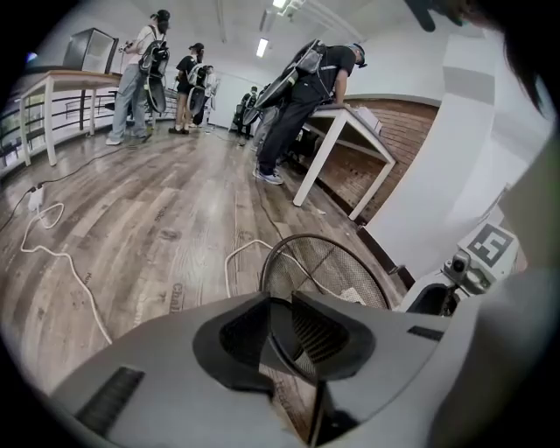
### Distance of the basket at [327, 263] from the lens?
24.5 in

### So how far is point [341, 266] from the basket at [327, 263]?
3.9 in

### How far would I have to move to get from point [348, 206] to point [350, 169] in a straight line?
19.2 in

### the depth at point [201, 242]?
17.3 in

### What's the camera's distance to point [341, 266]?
25.6 in

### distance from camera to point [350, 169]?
57.3 in

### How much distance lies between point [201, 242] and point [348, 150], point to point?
74.1 in

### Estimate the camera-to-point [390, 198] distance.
33.9 in

